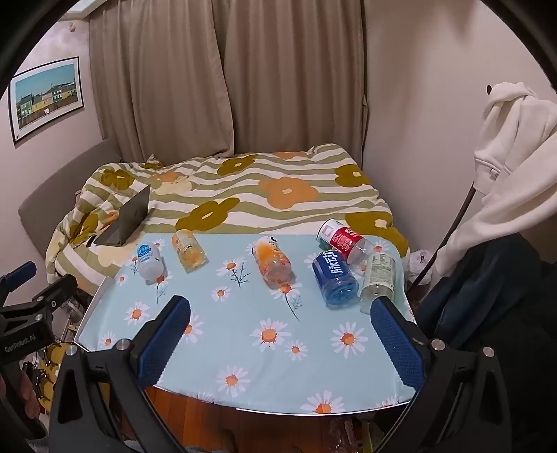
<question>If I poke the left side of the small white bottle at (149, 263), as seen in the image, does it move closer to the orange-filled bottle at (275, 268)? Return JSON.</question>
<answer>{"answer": "yes"}</answer>
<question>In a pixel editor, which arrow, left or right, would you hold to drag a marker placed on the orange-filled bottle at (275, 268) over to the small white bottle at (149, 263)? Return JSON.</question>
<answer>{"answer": "left"}</answer>
